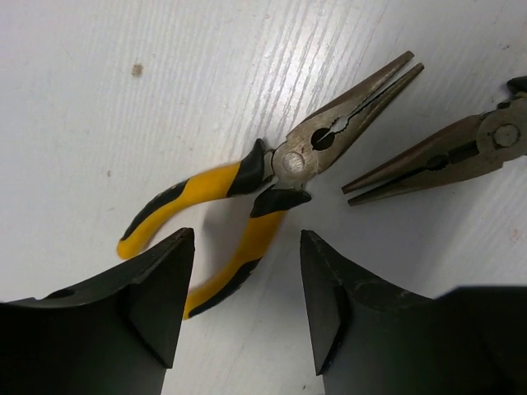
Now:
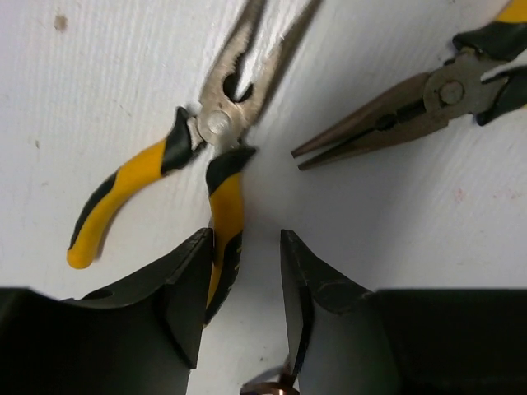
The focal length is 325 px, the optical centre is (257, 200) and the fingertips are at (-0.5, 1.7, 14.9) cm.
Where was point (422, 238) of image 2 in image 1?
[472, 275]
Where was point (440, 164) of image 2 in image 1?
[493, 203]
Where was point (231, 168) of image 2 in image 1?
[281, 204]
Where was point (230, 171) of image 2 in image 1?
[279, 207]
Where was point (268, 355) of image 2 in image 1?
[311, 384]
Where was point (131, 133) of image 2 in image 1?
[191, 165]
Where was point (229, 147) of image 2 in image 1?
[289, 187]
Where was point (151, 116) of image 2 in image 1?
[210, 151]
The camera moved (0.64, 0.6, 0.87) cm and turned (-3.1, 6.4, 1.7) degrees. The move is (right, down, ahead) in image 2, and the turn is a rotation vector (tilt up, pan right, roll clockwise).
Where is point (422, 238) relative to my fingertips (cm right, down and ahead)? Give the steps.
In image 1: (472, 275)
Lens distortion: small
With the camera's turn undone = (472, 275) rotated by (3.1, -6.4, -1.7) degrees = (423, 247)
Disparity in y = 247 - 238 = 9 px, too small to triangulate
Depth: about 14.3 cm
Right of the camera = (x - centre x) * depth / focal length = (422 - 257) * 14.3 / 325 = 7.3 cm
Down from the camera = (y - centre y) * depth / focal length = (238 - 200) * 14.3 / 325 = 1.7 cm
From the fingertips = (right, down, depth) - fingertips = (7.3, 1.7, 14.3) - (-0.5, 1.7, 14.9) = (7.8, 0.0, -0.6) cm
Between the fingers? no
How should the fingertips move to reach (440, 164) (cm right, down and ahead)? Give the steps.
In image 1: (493, 203)
Lens distortion: small
With the camera's turn undone = (493, 203) rotated by (3.1, -6.4, -1.7) degrees = (442, 180)
Disparity in y = 180 - 164 = 16 px
Pixels from centre = 180 - 200 = -20 px
Depth = (focal length * move down - pixels from centre * move ahead) / disparity = (325 * 0.6 - (-20) * 0.87) / 16 = (195 - (-17.4)) / 16 = 212.4 / 16 = 13.3 cm
Right of the camera = (x - centre x) * depth / focal length = (440 - 257) * 13.3 / 325 = 7.5 cm
Down from the camera = (y - centre y) * depth / focal length = (164 - 200) * 13.3 / 325 = -1.5 cm
From the fingertips = (right, down, depth) - fingertips = (7.5, -1.5, 13.3) - (-0.5, 1.7, 14.9) = (8.0, -3.2, -1.6) cm
Between the fingers? no
